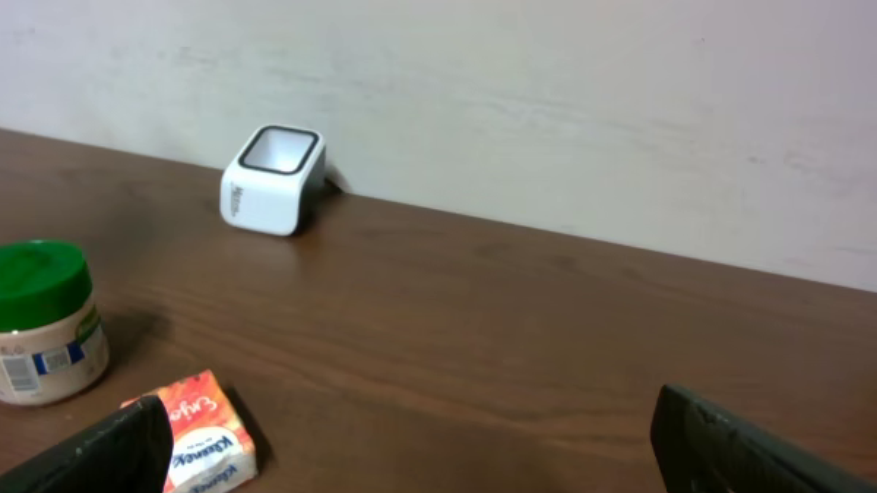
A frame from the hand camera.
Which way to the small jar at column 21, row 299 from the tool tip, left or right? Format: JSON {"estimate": "left"}
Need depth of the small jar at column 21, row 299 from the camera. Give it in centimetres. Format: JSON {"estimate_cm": 24.9}
